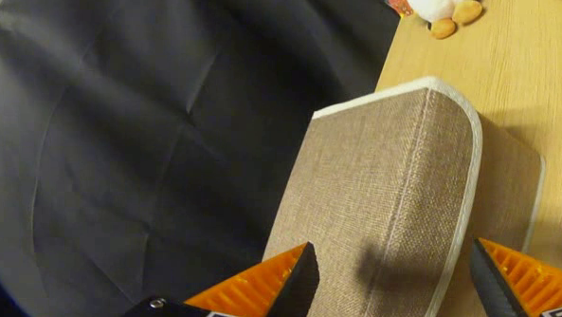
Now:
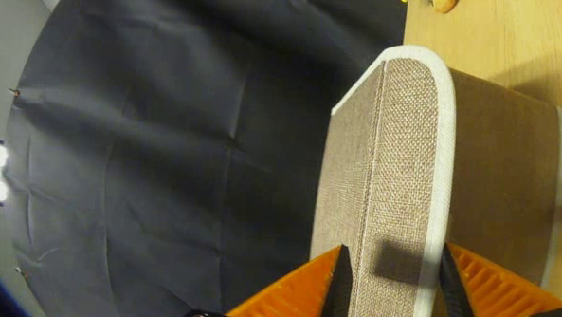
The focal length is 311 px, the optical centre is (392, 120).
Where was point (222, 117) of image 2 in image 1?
[182, 88]
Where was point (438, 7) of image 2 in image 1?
[435, 31]
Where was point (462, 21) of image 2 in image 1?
[457, 51]
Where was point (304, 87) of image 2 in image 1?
[267, 76]
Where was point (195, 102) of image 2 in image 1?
[158, 69]
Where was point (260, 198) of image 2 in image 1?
[199, 182]
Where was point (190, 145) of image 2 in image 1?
[141, 112]
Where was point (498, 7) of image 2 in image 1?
[499, 46]
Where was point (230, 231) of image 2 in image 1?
[162, 209]
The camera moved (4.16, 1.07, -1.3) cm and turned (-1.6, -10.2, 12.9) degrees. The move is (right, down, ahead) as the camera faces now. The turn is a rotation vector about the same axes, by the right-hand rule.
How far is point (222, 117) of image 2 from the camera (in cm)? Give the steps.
In image 1: (182, 88)
Lens distortion: too large to triangulate
Depth ≈ 82.5 cm
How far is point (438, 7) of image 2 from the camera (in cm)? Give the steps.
In image 1: (435, 31)
Lens distortion: too large to triangulate
Depth ≈ 51.4 cm
